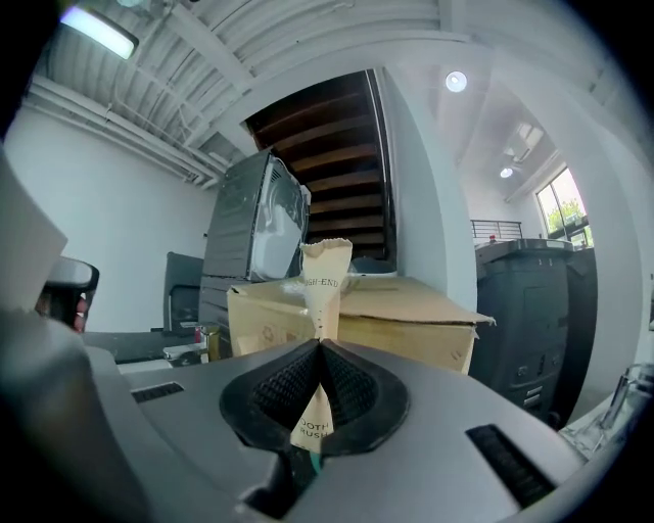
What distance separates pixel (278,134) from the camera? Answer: around 52.2 in
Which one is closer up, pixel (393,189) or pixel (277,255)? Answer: pixel (277,255)
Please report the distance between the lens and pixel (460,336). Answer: around 6.0 in
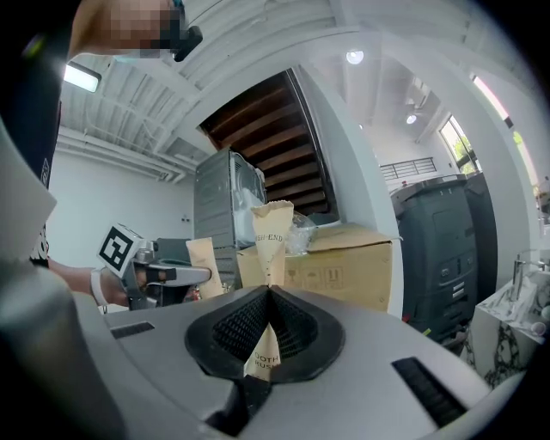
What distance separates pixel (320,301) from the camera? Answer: around 3.1 in
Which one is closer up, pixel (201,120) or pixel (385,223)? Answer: pixel (385,223)
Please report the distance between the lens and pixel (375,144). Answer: around 119.6 in
